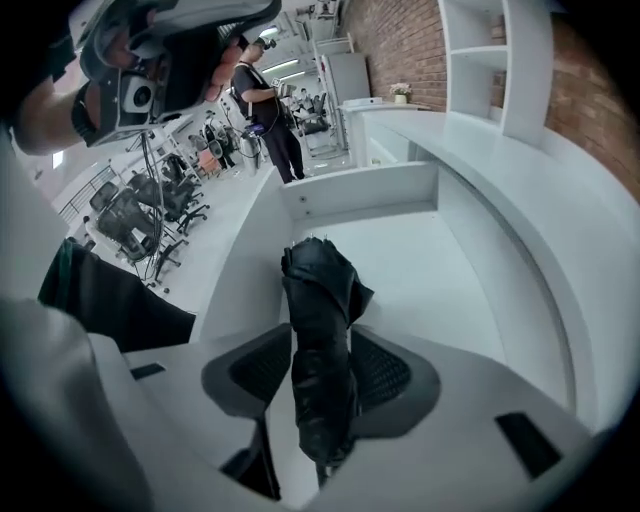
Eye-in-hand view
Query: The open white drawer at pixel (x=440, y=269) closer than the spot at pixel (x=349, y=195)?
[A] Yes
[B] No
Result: A
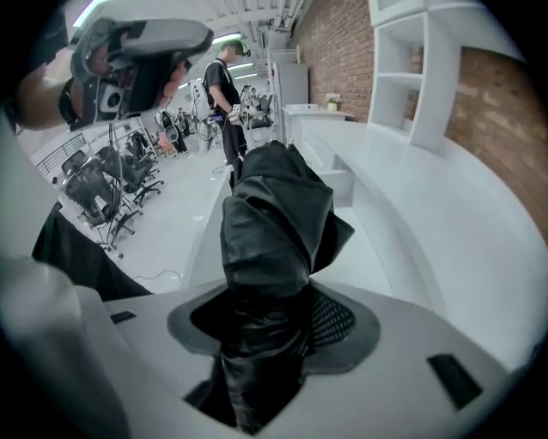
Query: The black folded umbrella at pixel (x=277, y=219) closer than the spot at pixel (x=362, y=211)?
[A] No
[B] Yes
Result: B
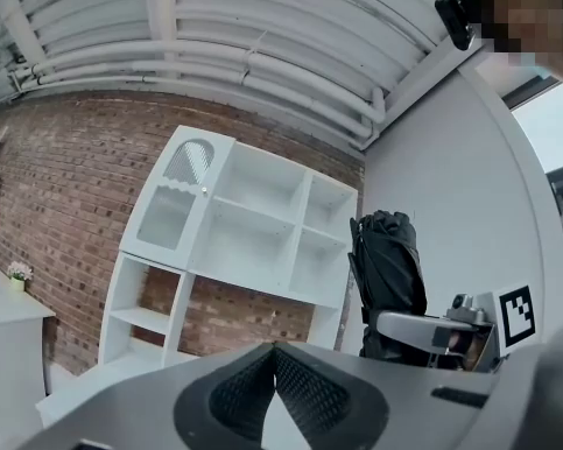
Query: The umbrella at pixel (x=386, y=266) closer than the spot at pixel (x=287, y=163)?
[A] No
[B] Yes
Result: B
